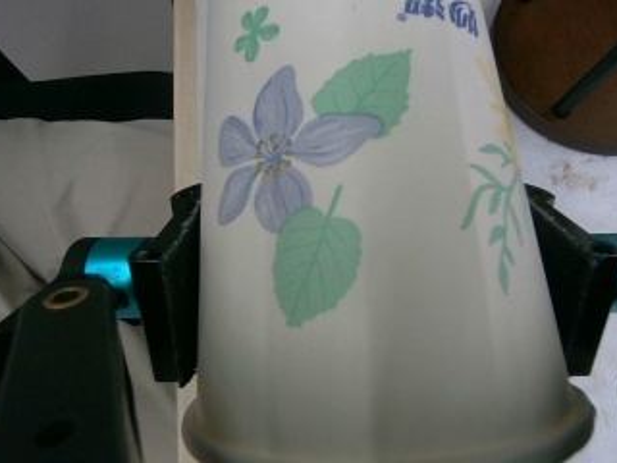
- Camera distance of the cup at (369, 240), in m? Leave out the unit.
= 0.066
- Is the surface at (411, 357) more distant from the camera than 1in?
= yes
